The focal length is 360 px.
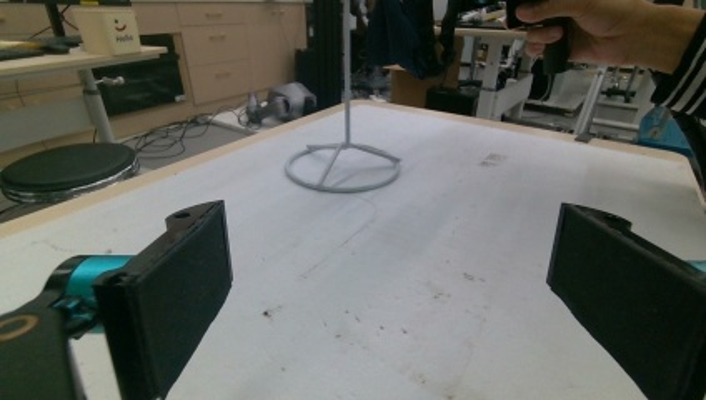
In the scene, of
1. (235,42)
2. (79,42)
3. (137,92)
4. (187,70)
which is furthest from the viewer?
(235,42)

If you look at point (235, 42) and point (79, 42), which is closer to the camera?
point (79, 42)

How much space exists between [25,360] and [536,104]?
3.310 metres

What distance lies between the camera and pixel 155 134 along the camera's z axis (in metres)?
2.440

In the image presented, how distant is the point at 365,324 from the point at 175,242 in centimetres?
17.7

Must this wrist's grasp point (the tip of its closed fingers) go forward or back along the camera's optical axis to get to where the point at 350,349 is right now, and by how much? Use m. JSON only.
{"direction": "forward", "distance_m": 0.097}

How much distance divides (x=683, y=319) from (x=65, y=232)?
0.400m

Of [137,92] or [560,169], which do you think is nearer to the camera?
[560,169]

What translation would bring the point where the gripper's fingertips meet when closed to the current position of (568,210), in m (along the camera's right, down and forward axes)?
(0.042, -0.005, -0.028)

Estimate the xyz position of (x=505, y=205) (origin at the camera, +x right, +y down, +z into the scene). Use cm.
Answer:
(15.3, 0.6, 36.2)

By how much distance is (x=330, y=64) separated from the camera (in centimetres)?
229.0

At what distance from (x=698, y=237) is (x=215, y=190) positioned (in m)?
0.461

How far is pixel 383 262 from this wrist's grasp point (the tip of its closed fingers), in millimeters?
173

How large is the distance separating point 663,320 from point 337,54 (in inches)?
94.22

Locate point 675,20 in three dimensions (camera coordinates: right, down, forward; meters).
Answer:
(0.290, -0.161, 0.324)

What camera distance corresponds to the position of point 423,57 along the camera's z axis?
0.308 m

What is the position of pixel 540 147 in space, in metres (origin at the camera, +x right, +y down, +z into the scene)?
(0.264, -0.074, 0.508)

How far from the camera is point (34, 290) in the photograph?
0.252m

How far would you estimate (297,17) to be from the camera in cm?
323.7

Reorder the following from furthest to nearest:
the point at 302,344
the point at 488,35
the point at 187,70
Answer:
the point at 187,70
the point at 488,35
the point at 302,344

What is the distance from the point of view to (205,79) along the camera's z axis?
2.731 metres

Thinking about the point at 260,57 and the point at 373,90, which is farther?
the point at 373,90

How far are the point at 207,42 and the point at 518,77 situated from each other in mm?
2257

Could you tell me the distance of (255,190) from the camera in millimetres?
386

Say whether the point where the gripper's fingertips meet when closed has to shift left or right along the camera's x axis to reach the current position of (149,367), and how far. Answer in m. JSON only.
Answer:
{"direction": "left", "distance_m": 0.043}

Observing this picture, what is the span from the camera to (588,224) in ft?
0.260

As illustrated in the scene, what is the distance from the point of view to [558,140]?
0.533m
